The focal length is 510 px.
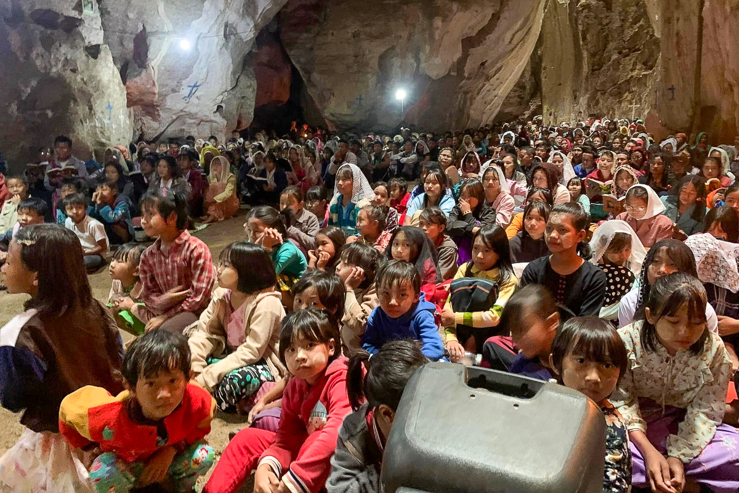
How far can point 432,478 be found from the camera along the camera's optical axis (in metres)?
0.82

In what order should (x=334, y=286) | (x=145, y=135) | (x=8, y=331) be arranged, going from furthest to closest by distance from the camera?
(x=145, y=135), (x=334, y=286), (x=8, y=331)

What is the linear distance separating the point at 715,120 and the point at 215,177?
8.31 meters

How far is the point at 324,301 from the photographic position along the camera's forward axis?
2.43 meters

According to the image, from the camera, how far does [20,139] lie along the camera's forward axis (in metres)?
7.66

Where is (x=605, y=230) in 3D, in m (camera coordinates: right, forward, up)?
(1.52, 3.28, 0.10)

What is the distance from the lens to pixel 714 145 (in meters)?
8.45

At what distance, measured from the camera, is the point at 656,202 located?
377cm

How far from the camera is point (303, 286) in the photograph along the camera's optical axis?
8.05 feet

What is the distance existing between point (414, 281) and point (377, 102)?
13.3 metres

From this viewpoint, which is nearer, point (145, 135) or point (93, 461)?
point (93, 461)

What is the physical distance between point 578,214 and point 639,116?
19.4 m

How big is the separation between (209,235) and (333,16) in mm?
9761

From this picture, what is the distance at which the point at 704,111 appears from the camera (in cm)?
901

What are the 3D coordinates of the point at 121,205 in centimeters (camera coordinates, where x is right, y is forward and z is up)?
(-283, 583, 47)

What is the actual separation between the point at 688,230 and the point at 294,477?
149 inches

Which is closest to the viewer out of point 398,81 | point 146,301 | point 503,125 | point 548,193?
point 146,301

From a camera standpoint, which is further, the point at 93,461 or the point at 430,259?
the point at 430,259

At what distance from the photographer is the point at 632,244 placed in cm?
324

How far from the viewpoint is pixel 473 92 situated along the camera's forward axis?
15273 mm

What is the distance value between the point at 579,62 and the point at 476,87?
30.3 feet

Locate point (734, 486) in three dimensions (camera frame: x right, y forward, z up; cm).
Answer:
(126, 176, -83)

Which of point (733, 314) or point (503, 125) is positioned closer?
point (733, 314)
